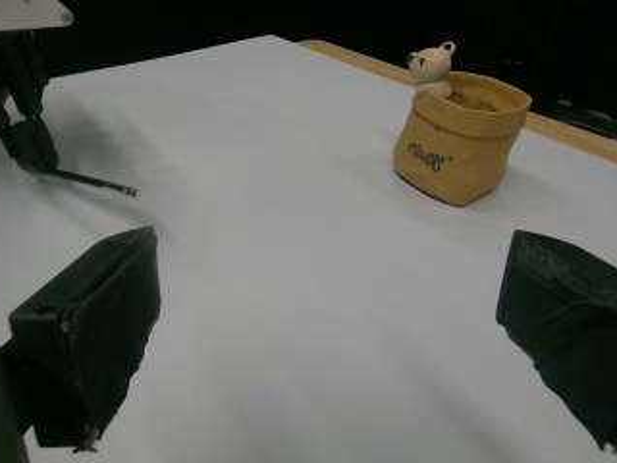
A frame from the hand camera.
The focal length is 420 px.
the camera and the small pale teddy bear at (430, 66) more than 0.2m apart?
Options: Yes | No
Yes
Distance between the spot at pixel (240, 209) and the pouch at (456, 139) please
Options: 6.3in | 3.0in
6.3in
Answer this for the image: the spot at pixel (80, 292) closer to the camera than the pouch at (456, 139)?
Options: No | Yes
Yes
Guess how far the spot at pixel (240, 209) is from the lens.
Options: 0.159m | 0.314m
0.314m
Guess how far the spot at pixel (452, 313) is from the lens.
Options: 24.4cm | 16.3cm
24.4cm
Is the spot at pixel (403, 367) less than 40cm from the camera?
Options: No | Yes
Yes
